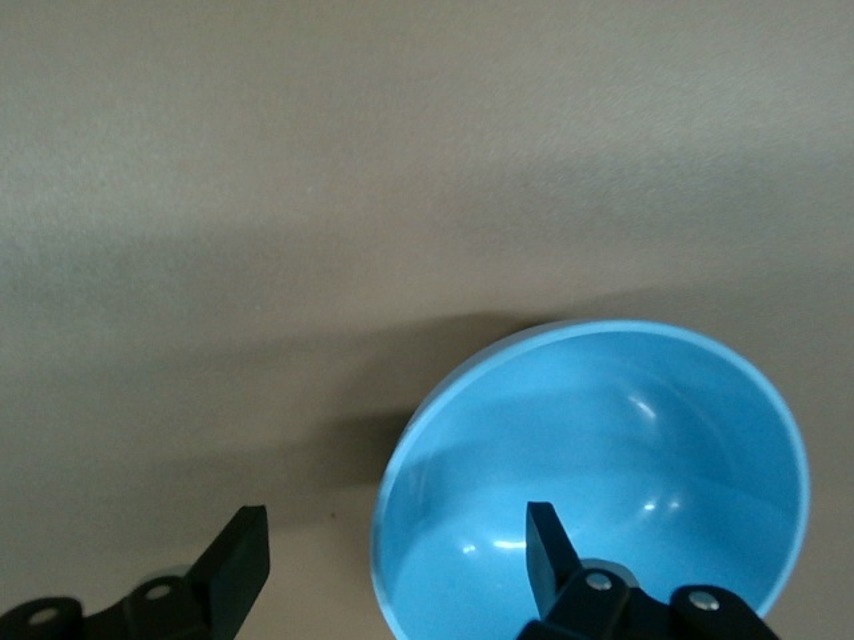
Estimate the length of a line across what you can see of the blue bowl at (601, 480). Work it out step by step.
Real span ≈ 12.6 cm
Edge pixels: (378, 495), (806, 457)
Span in pixels = sqrt((806 - 378)^2 + (495 - 457)^2) = 430 px
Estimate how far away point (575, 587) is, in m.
0.11
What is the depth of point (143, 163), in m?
0.17
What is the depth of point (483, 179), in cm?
17.9
